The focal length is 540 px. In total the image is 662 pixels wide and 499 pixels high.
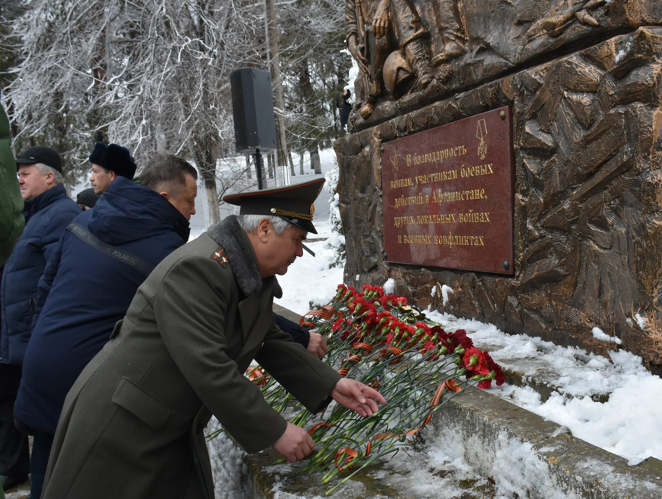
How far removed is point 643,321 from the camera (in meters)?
2.17

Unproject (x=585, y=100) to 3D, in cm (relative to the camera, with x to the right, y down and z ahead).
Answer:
(111, -65, 235)

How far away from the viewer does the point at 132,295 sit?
2.20 m

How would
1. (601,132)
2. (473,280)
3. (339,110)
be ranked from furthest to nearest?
(339,110) → (473,280) → (601,132)

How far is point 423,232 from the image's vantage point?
3.57 m

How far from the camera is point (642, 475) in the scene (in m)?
1.42

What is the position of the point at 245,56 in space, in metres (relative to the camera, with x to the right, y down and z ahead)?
(-1.96, -4.43, 12.37)

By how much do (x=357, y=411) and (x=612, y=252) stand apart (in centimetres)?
129

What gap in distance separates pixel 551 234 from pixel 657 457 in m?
1.22

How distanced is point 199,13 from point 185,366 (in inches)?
488

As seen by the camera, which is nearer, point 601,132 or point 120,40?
point 601,132

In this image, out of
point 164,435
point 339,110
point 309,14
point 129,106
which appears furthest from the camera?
point 339,110

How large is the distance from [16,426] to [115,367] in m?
1.21

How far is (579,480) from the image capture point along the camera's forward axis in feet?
4.76

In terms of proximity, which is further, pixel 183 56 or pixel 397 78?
pixel 183 56

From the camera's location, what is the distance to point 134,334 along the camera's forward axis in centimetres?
164

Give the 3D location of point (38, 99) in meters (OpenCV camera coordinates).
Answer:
(-6.92, -3.56, 12.76)

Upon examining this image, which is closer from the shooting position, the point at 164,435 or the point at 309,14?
the point at 164,435

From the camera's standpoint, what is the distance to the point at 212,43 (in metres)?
11.9

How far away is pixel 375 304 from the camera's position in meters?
3.18

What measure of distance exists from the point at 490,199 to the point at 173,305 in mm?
2004

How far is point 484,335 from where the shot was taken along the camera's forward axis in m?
2.90

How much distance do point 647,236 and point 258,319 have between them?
1566 mm
